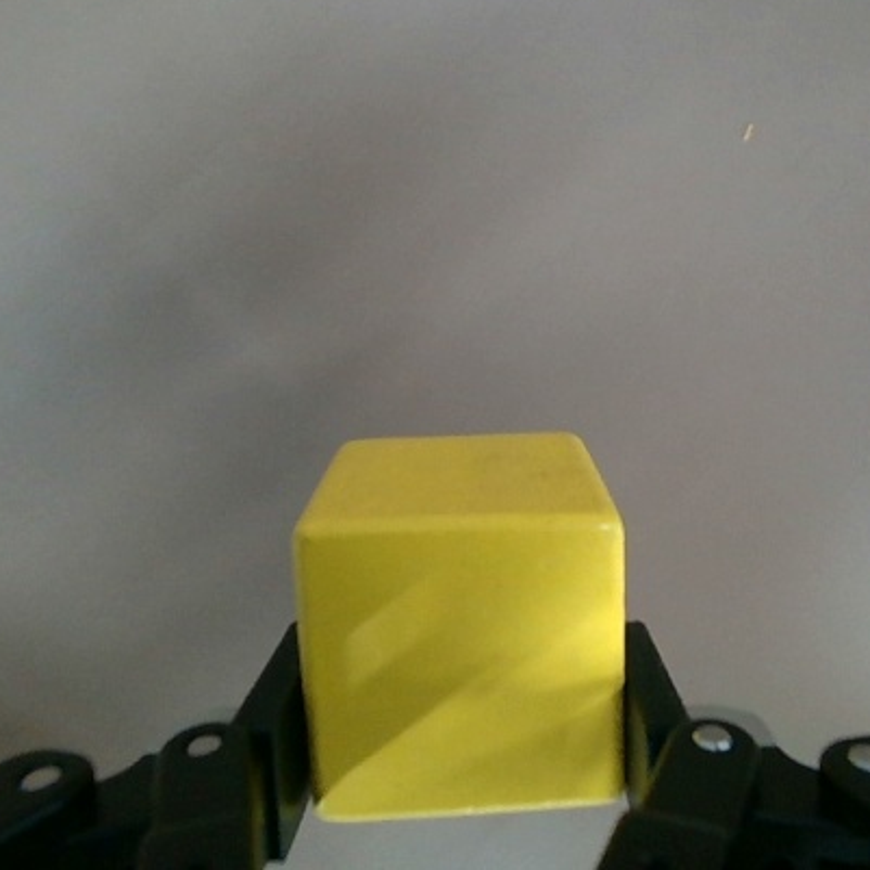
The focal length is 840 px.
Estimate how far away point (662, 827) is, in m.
0.090
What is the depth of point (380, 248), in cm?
36.7
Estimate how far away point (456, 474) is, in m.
0.146
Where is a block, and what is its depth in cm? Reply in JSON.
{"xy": [461, 621], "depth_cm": 12.5}
